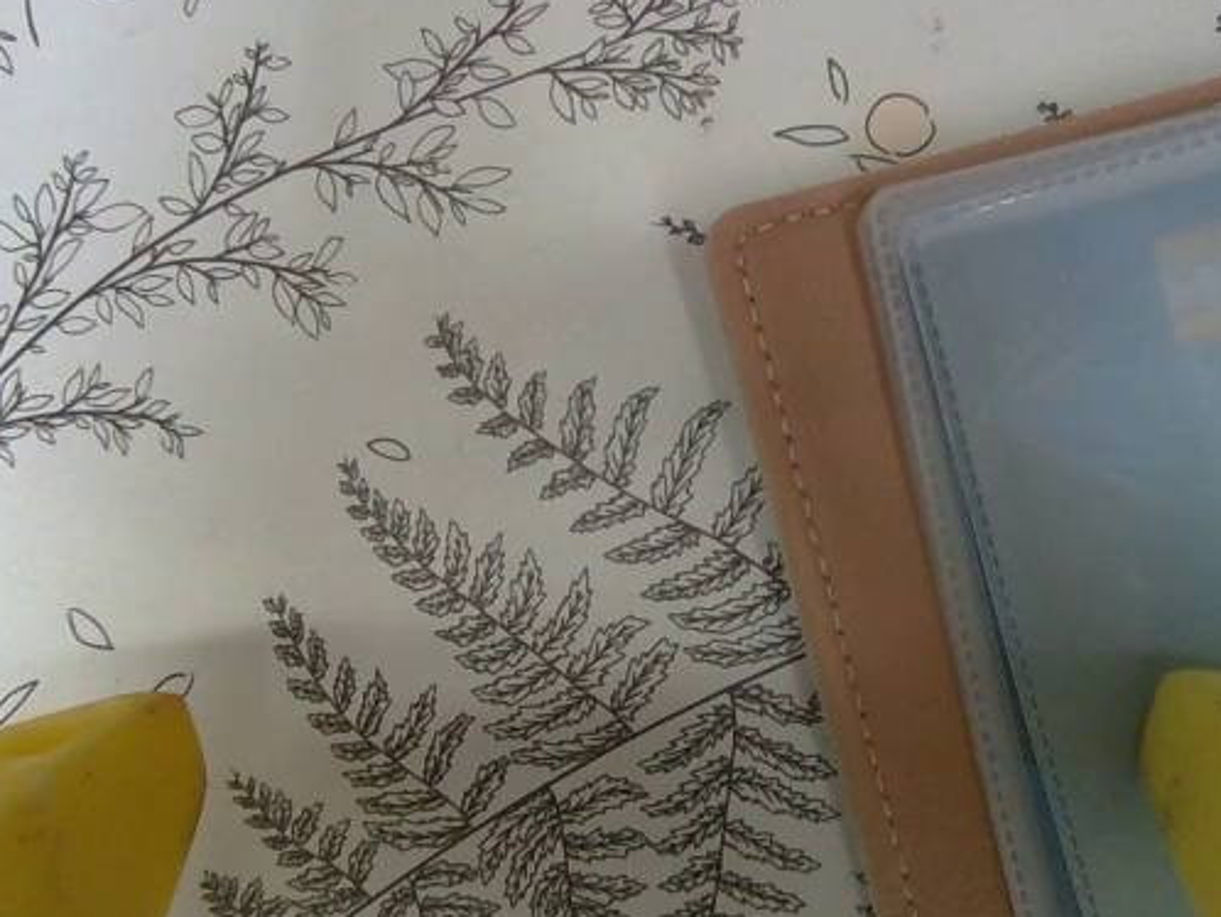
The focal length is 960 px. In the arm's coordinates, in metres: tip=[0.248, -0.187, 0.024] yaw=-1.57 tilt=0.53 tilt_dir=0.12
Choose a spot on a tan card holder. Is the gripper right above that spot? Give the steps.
Tan card holder: pixel (788, 268)
Where the gripper would land: (678, 699)
Gap right in the image ≈ 0.013 m
Gap up in the image ≈ 0.046 m
Image right, in the arm's axes = (cos(yaw), sin(yaw)) = (cos(-1.57), sin(-1.57)) = (0.001, -1.000)
Image up, in the arm's axes = (-sin(yaw), cos(yaw)) = (1.000, 0.001)
Move = gap right * image right + gap up * image up = 0.013 * (0.001, -1.000) + 0.046 * (1.000, 0.001) = (0.046, -0.013) m
New position = tip + move = (0.248, -0.187) + (0.046, -0.013) = (0.294, -0.200) m
Length of the move = sqrt(0.046^2 + (-0.013)^2) = 0.048 m
Lined up (within 0.02 m)? 0.048 >= 0.02, so no
